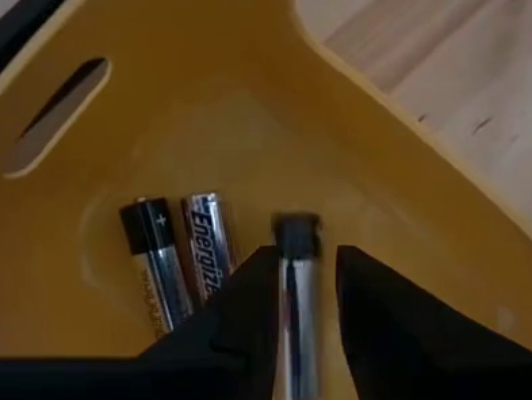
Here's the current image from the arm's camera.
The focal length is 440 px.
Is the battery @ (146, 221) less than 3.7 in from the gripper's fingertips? yes
